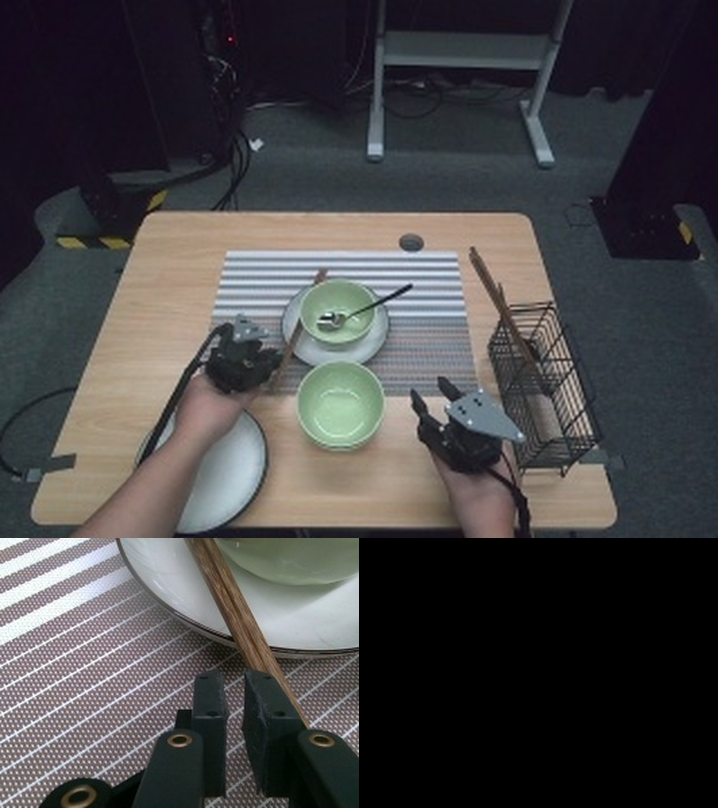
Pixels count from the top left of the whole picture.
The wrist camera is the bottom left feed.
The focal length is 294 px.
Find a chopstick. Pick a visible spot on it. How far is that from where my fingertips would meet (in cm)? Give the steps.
Where the fingertips would meet: at (229, 698), depth ≈ 11.4 cm
Chopstick: at (228, 593), depth ≈ 11.7 cm
Ahead = object depth − fingertip depth = 11.7 − 11.4 = 0.3 cm
Right of the fingertips ≈ 0.0 cm
Down from the fingertips ≈ -4.1 cm
Distance = √(ahead² + right² + down²) = √(0.3² + 0.0² + (-4.1)²) = 4.1 cm
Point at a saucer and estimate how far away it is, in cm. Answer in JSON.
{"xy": [350, 618], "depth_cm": 15.2}
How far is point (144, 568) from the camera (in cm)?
14.6
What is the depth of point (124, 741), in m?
0.13
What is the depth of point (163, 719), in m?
0.14
